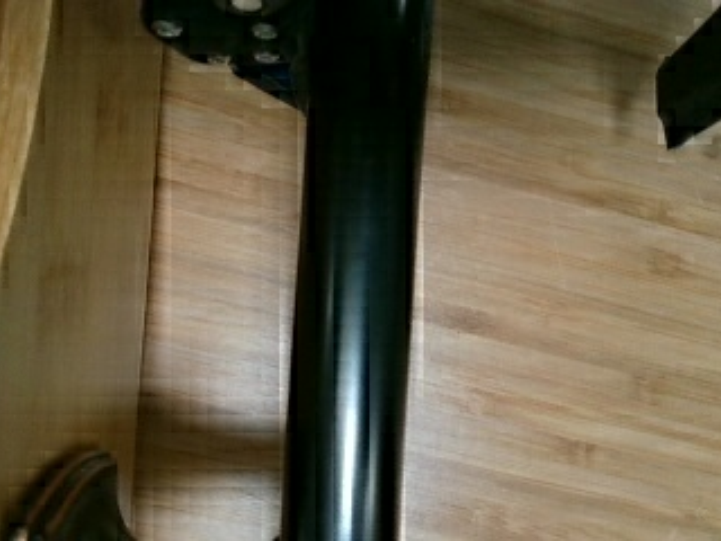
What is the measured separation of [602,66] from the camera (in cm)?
20.2

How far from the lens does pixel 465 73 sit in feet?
0.653

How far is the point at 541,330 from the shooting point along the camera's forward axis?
0.658ft

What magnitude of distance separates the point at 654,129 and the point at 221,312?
0.135 m

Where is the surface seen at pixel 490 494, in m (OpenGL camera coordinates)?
(0.037, -0.064, -0.199)

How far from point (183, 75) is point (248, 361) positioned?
3.20 inches

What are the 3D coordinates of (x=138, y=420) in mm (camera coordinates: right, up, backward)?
(-60, -41, -189)

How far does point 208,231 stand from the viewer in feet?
0.628

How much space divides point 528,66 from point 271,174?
0.080m

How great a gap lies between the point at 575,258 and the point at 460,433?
60mm

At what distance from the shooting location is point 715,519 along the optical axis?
20.5 cm

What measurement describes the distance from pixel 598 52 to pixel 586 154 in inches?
1.17

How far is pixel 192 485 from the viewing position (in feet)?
0.626

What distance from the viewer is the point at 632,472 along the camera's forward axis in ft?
0.666

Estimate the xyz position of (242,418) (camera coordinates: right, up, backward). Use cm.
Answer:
(-3.3, -4.1, -19.2)

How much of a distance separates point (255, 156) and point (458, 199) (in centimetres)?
5.9

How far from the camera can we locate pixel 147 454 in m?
0.189

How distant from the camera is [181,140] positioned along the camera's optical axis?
191 millimetres
